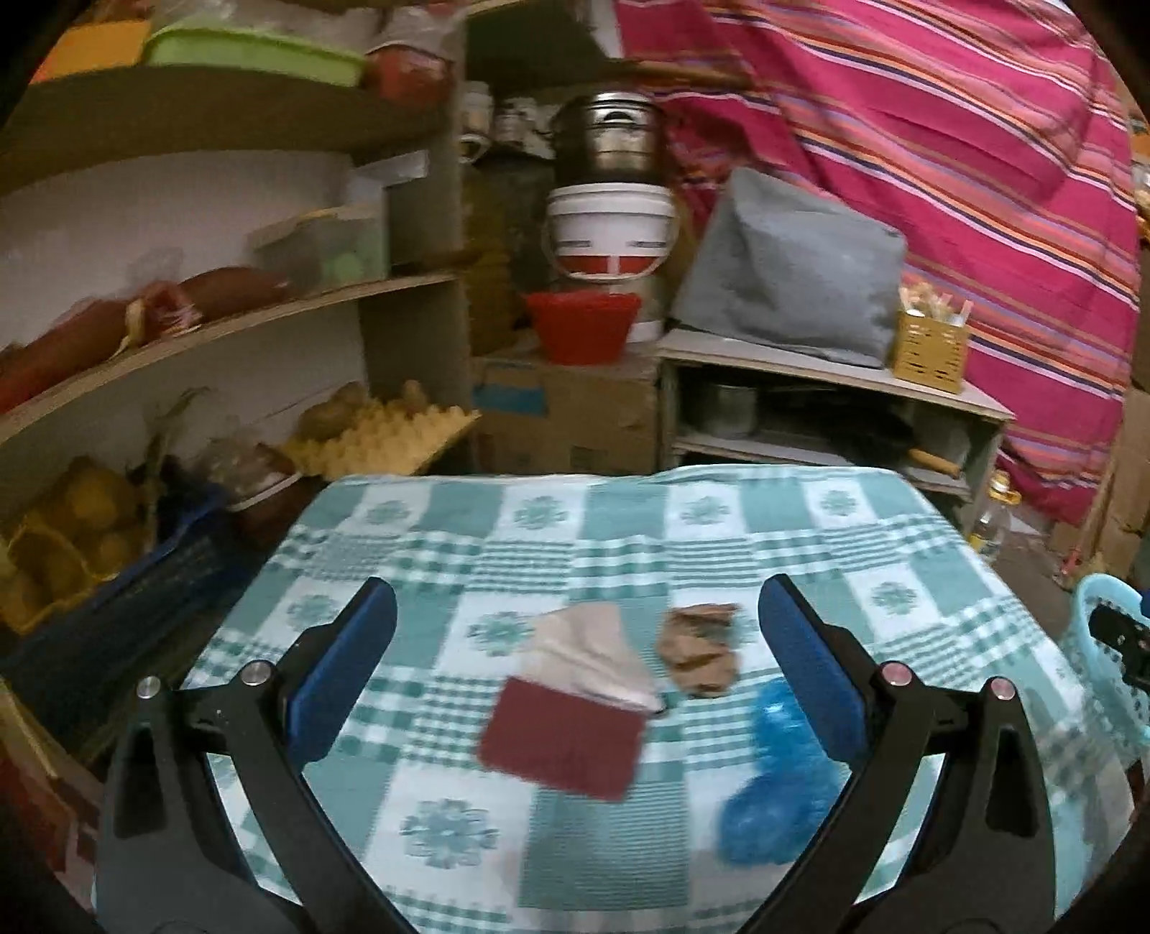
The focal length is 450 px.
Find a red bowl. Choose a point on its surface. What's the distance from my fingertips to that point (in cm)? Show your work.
Where the fingertips would meet: at (573, 573), depth ≈ 13.1 cm
Red bowl: at (583, 324), depth ≈ 78.6 cm
Forward = object depth − fingertip depth = 78.6 − 13.1 = 65.5 cm
Right of the fingertips ≈ 1.6 cm
Down from the fingertips ≈ -27.7 cm
Total distance = √(forward² + right² + down²) = √(65.5² + 1.6² + (-27.7)²) = 71.1 cm
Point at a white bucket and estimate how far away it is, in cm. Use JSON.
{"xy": [612, 230], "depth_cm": 87.8}
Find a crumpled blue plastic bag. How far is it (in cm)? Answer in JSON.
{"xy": [773, 791], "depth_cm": 15.1}
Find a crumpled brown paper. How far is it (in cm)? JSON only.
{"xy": [701, 651], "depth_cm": 25.0}
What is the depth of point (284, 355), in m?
0.665
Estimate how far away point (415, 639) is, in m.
0.285
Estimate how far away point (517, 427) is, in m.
0.832
